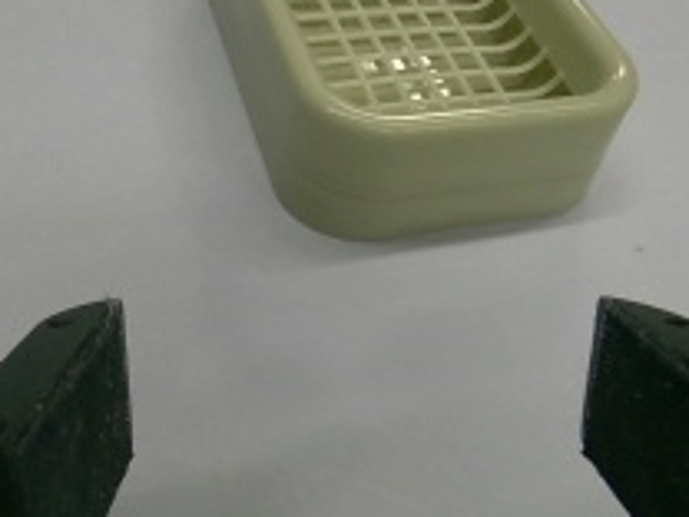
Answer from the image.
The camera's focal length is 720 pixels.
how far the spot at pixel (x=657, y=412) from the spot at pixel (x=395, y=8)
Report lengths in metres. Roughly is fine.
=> 0.15 m
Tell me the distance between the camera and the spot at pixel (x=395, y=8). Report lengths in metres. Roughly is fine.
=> 0.21 m
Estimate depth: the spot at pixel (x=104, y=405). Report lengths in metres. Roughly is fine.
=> 0.09 m
